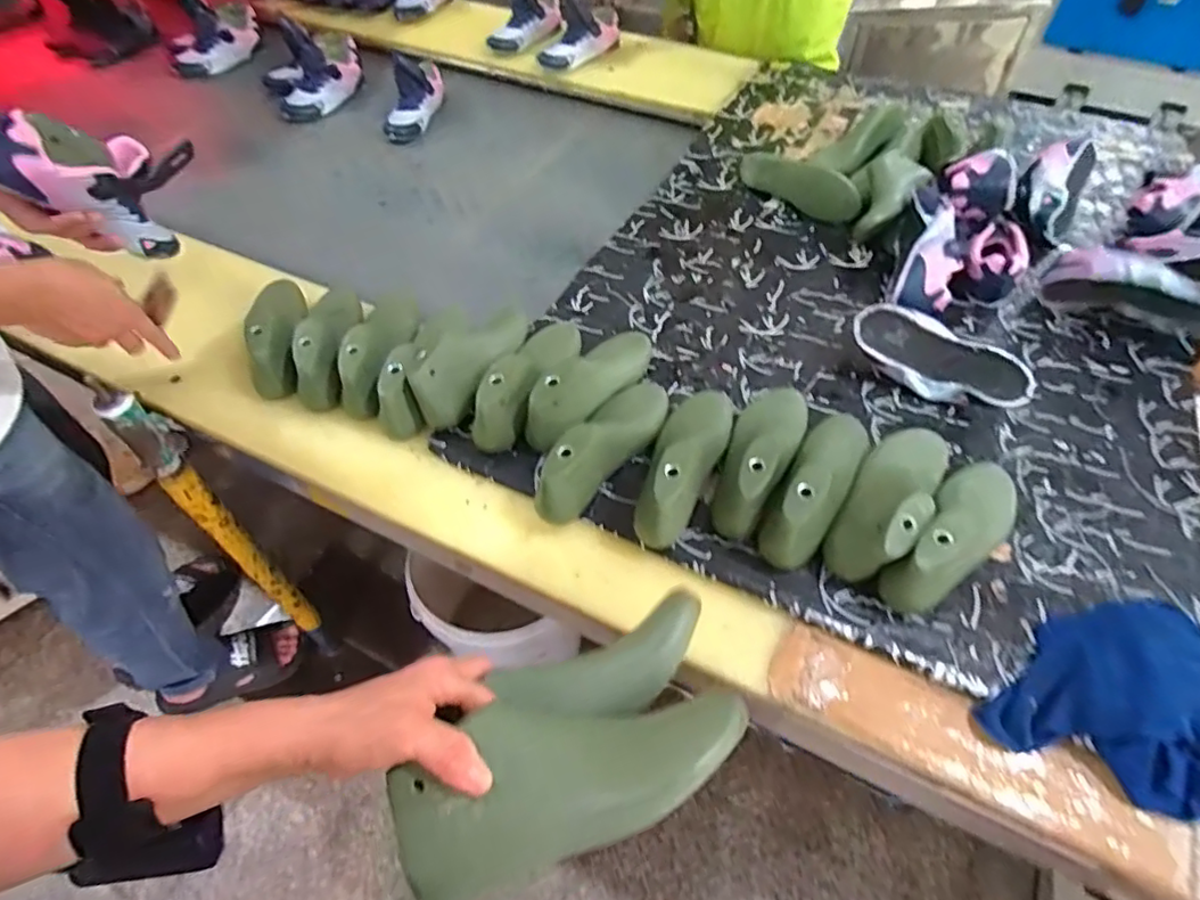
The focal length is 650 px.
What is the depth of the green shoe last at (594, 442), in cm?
68.8
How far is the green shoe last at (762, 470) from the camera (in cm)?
67.9
